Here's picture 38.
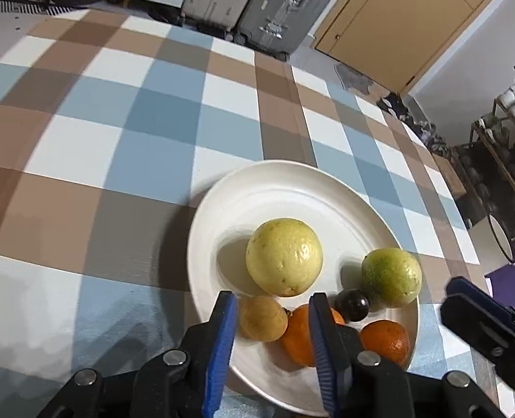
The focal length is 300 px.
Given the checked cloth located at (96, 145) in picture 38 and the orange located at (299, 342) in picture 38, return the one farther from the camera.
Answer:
the checked cloth
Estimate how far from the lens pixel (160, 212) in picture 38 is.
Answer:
20.4 cm
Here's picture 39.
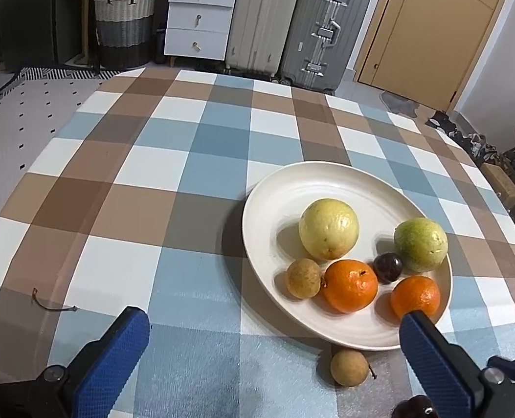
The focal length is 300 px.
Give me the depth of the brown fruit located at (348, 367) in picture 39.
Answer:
16.4 cm
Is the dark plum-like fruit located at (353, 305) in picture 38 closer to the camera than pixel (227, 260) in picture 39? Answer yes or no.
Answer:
yes
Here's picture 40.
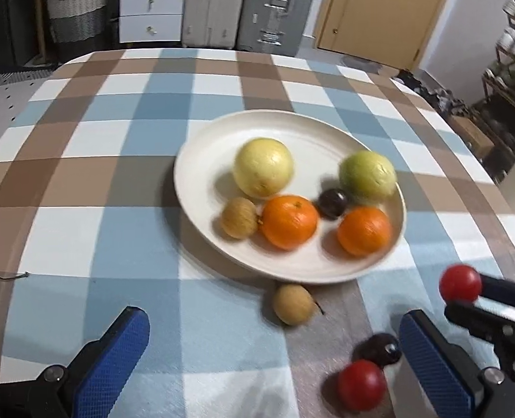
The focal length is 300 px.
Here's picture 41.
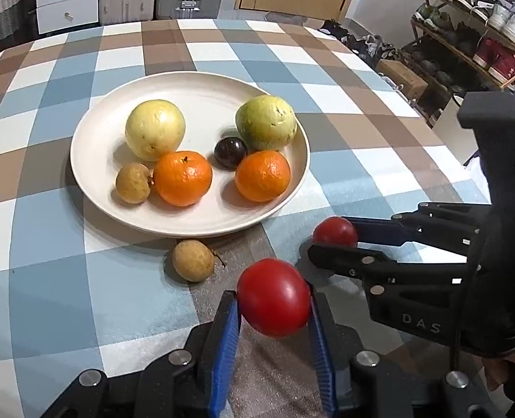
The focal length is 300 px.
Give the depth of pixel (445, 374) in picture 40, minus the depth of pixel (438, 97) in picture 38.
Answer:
-217.6 cm
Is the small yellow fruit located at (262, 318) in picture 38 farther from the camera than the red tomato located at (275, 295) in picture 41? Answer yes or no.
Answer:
yes
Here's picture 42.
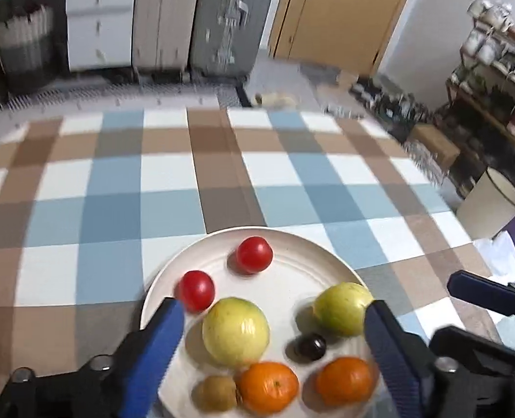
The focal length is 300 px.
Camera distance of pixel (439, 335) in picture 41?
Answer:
11.4 cm
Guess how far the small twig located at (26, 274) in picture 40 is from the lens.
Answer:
17.1 cm
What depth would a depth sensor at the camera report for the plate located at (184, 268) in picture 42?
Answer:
24.4 cm
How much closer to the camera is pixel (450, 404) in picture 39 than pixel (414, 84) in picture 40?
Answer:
180.9 cm
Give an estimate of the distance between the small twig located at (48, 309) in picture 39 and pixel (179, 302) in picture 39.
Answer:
10.2 cm
